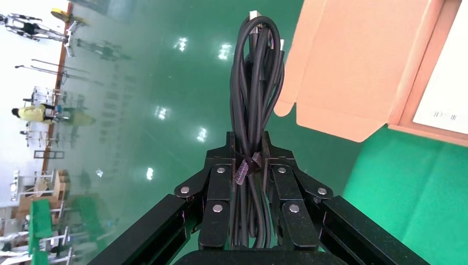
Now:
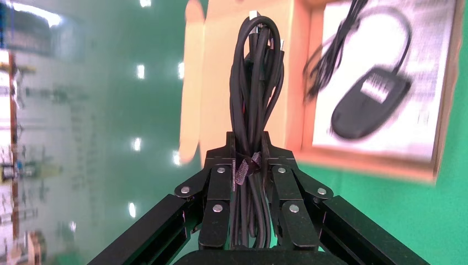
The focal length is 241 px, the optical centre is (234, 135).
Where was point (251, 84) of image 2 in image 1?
moved
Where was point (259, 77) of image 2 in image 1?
moved
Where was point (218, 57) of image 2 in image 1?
[335, 27]
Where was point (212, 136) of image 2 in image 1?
[310, 100]
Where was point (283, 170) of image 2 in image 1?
on the gripper
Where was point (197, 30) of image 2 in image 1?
[317, 0]
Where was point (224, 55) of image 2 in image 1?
[343, 25]
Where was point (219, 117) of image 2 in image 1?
[323, 81]
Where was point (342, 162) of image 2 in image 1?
[447, 136]
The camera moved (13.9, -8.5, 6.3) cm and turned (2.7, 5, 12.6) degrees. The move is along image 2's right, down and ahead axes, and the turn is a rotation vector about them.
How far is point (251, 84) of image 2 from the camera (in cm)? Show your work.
Match in image 1: it moved, so can't triangulate
Depth ≈ 15.0 cm
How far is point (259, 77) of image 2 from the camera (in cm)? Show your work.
Match in image 1: it moved, so can't triangulate
Depth ≈ 14.9 cm
